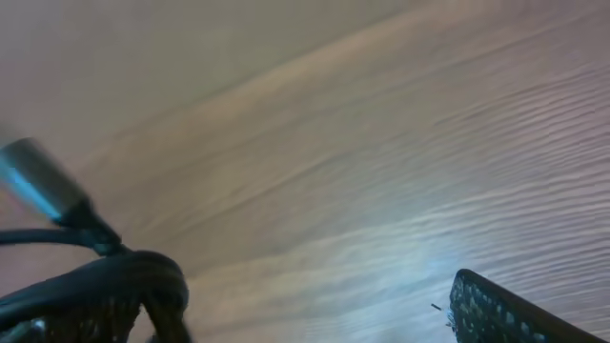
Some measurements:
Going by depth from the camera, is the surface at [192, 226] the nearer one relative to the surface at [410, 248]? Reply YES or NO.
NO
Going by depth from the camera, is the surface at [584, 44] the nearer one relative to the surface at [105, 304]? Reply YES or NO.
NO
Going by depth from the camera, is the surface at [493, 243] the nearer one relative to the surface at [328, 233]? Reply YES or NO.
YES
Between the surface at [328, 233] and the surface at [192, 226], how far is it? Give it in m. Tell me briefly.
Straight-line distance, the surface at [192, 226] to the surface at [328, 233]: 0.229m.
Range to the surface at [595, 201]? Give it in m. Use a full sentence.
The z-distance from the camera to the surface at [595, 201] is 0.303m.
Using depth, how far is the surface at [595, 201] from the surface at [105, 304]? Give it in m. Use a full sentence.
From the surface at [595, 201] to the surface at [105, 304] it is 0.408m.
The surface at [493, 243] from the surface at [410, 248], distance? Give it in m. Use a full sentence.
The surface at [410, 248] lies at a distance from the surface at [493, 243] of about 0.083m.
